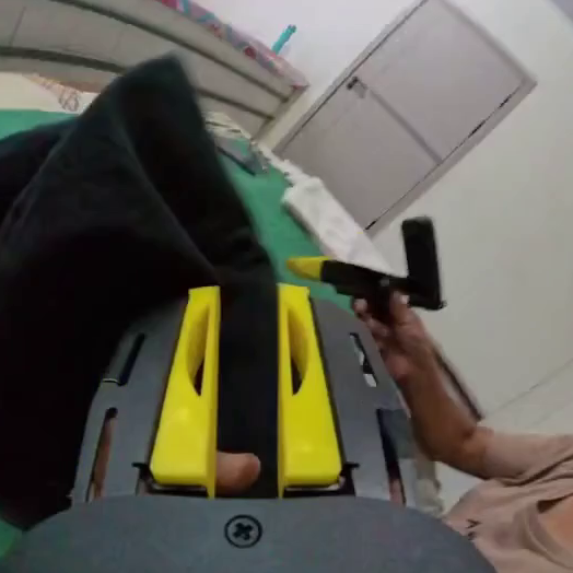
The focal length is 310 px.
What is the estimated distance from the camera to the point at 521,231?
1.87 meters

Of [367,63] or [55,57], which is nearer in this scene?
[55,57]

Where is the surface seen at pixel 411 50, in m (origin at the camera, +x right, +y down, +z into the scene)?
(0.994, -1.780, 1.850)

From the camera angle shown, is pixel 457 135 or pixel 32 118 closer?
pixel 32 118

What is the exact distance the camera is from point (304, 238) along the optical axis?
829mm

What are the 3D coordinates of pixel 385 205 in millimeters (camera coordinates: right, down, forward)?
(777, -633, 2302)

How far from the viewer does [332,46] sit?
6.665ft

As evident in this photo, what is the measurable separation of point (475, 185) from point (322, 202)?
1.65 metres

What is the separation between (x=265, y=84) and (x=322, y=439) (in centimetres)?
234.7

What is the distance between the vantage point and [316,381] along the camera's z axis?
83mm

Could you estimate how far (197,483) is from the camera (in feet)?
0.19

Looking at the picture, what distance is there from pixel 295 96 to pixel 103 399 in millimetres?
2705

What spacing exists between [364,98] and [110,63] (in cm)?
183.7

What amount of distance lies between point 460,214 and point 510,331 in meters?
0.97

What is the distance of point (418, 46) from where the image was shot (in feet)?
5.96

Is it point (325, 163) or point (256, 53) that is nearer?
point (256, 53)

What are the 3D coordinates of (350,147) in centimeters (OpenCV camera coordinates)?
(51.6, -109.0, 226.4)

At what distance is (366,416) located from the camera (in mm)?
75

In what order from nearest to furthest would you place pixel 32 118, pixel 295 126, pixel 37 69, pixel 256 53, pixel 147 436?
1. pixel 147 436
2. pixel 32 118
3. pixel 37 69
4. pixel 256 53
5. pixel 295 126

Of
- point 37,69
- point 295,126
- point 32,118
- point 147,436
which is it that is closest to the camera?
point 147,436

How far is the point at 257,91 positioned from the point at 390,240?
1.49 metres

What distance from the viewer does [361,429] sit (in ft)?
0.23

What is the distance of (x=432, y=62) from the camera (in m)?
1.83
